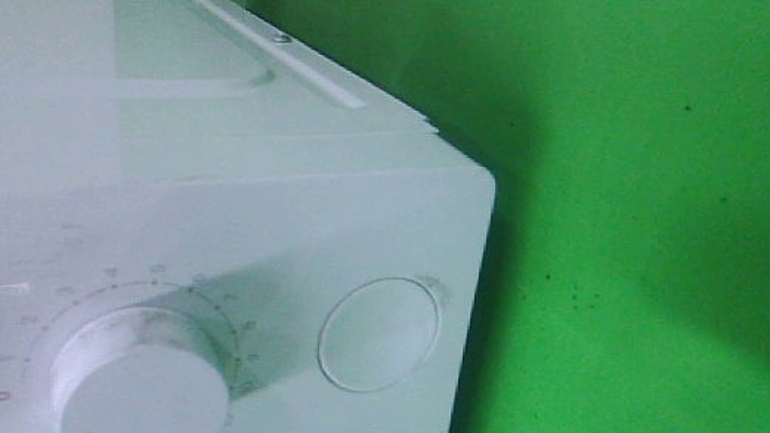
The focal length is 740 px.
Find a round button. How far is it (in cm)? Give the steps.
Location: (380, 334)
Opposite edges: (331, 381), (425, 287)
Span in the image = √((425 - 331)² + (381 - 287)²) = 133 px
Actual span ≈ 3.4 cm
Distance from the camera = focal length × actual span / span in the image = 740 × 3.4 / 133 = 18.9 cm
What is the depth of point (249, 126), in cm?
19.4
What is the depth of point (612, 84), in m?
0.173
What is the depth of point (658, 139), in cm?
16.1
